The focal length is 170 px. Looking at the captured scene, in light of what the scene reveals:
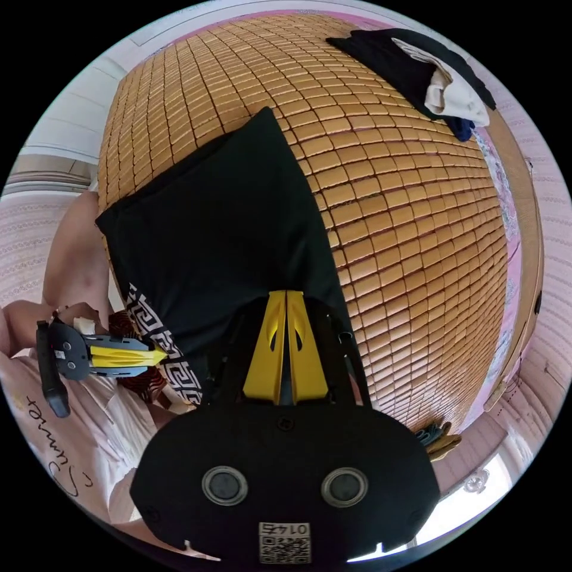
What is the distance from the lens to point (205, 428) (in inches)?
1.57

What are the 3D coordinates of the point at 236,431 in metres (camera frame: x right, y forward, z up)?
(-0.016, 0.040, -0.044)

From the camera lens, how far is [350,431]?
0.131ft

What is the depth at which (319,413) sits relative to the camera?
0.045m

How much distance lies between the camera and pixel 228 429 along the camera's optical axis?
0.132 ft

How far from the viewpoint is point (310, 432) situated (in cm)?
4.0

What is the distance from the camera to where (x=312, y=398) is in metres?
0.057

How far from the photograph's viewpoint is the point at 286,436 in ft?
0.130

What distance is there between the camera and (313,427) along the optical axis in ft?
0.137

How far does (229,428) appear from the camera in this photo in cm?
4.1

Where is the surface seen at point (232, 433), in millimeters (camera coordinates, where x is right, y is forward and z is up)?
(-17, 39, -44)
